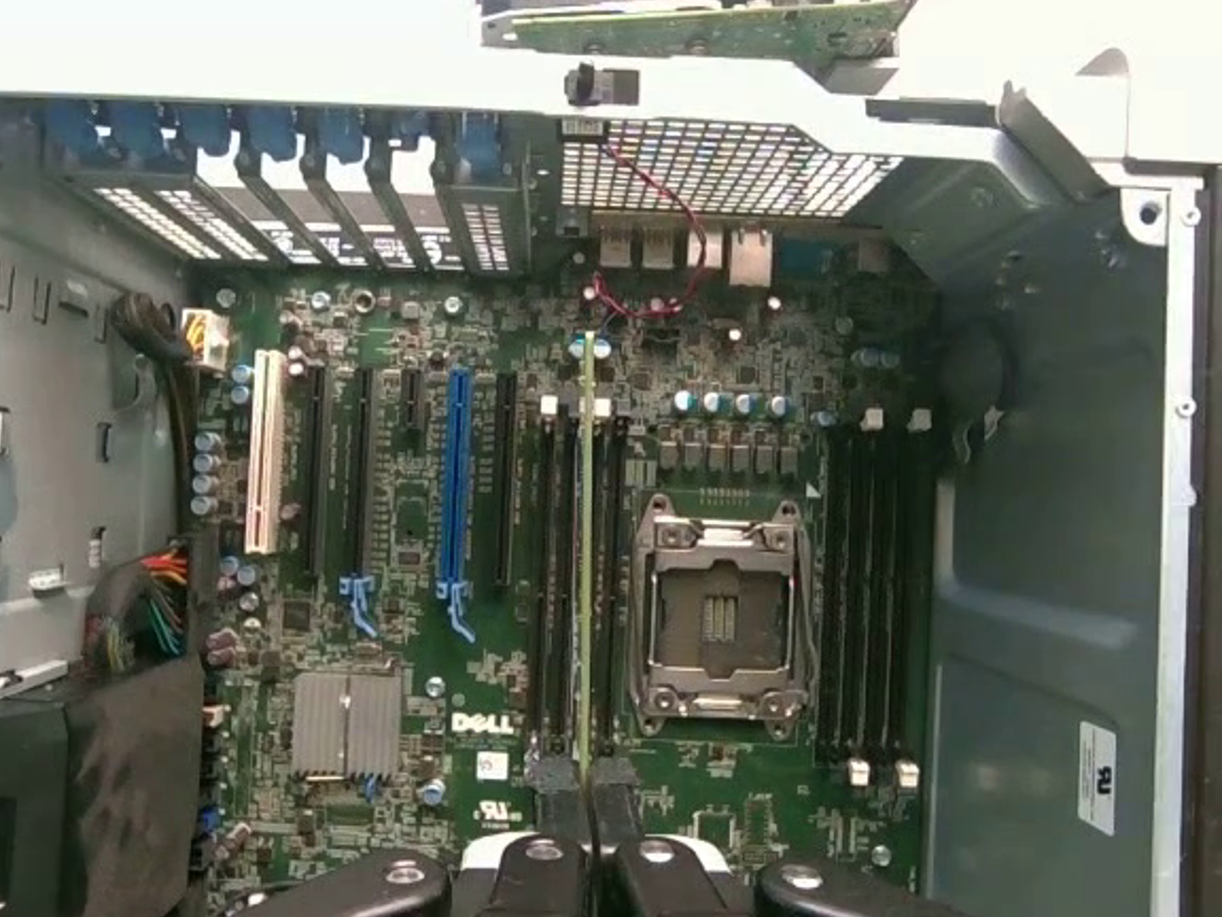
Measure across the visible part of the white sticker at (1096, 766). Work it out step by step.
Real size ≈ 3.1 cm
Edges: (1095, 828), (1098, 724)
Size in pixels = √((1098 − 1095)² + (828 − 724)²) = 104 px
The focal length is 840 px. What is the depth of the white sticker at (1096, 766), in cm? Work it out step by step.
Depth = focal length × real size ÷ size in pixels = 840 × 3.1 ÷ 104 = 25.0 cm
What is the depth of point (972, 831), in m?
0.320
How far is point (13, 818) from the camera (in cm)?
23.3
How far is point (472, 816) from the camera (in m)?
0.359
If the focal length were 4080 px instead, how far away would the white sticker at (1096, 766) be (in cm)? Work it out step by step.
Depth = focal length × real size ÷ size in pixels = 4080 × 3.1 ÷ 104 = 121.6 cm
